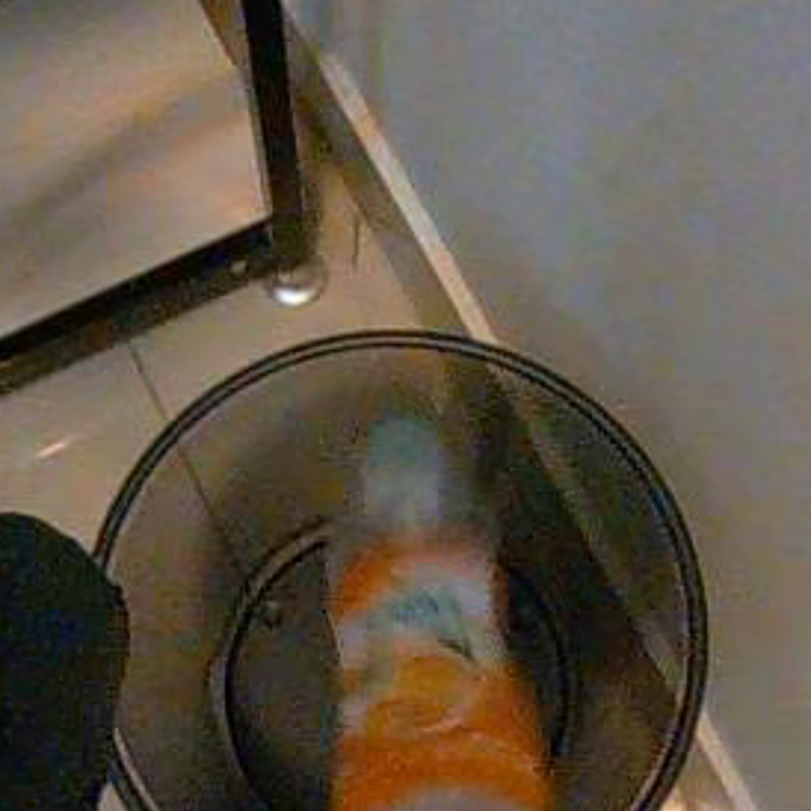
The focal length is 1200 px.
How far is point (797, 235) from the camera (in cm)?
36.9
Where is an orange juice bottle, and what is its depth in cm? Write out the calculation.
Location: (439, 779)
Endpoints: (342, 671), (517, 669)
Apparent span = sqrt((517 - 342)^2 + (671 - 669)^2) = 175 px
Physical span ≈ 7.9 cm
Depth = focal length * physical span / apparent span = 1200 * 7.9 / 175 = 54.2 cm
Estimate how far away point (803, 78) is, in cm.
33.1
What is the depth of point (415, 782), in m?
0.50
